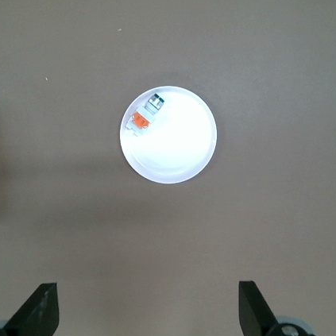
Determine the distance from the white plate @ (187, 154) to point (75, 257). approximately 0.319 m
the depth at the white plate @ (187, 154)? approximately 0.603 m
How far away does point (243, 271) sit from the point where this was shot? approximately 0.642 m
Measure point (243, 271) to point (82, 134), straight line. approximately 0.436 m
